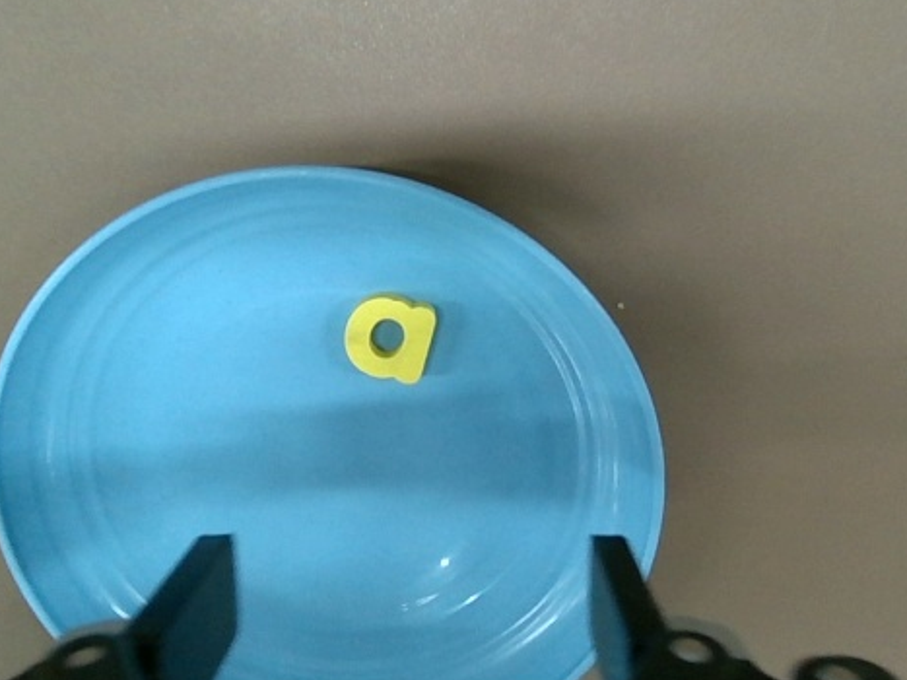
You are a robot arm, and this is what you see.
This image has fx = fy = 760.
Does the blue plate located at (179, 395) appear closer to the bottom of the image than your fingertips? no
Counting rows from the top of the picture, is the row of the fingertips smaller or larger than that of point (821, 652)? smaller
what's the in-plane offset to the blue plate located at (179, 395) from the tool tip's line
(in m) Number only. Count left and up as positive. (+0.077, +0.020)
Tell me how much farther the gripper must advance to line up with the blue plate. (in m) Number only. 0.070
